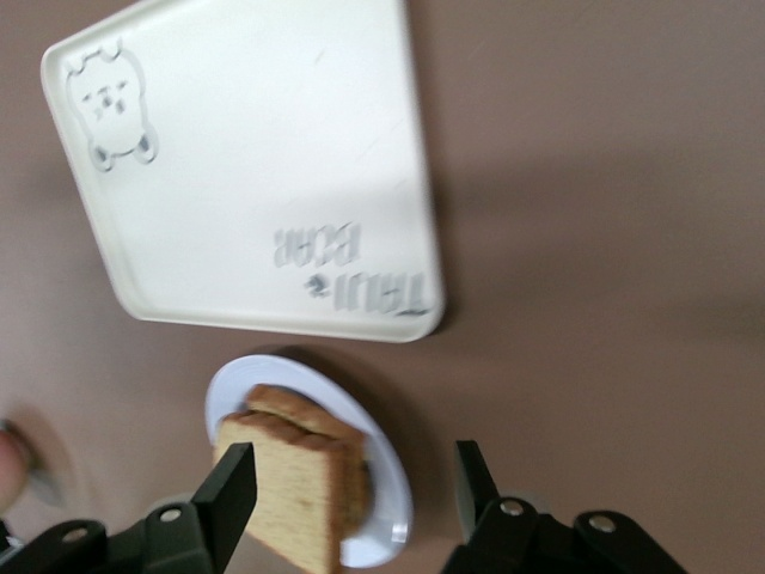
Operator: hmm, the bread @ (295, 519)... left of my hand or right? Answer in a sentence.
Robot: To bring the tool in line with the bread @ (295, 519), nudge it left.
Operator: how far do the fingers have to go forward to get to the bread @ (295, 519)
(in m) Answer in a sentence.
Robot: Along the tool axis, the bread @ (295, 519) sits beyond the tool tip by 0.189 m.
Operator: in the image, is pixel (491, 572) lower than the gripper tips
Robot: Yes.
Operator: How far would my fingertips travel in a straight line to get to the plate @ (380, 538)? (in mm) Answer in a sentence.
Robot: The plate @ (380, 538) sits 271 mm from the gripper's fingertips.
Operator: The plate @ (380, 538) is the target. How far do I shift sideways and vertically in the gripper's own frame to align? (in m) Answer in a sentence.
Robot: Aligning the claw with the plate @ (380, 538) in the tool frame takes 0.009 m to the right and 0.176 m down.
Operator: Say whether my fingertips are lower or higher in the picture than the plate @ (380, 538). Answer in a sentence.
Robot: In the picture, the fingertips appear higher than the plate @ (380, 538).
